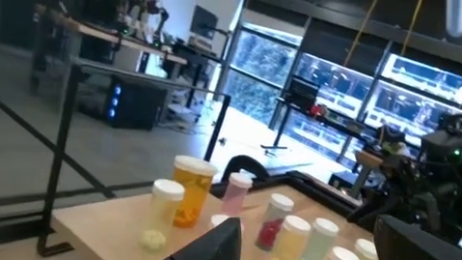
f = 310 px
Q: Sideways adjustment for the small pink bottle at (x=240, y=183)?
A: 55 millimetres left
Q: How far away along the pointing direction is the small pink bottle at (x=240, y=183) from the gripper fingertips?
A: 238 millimetres
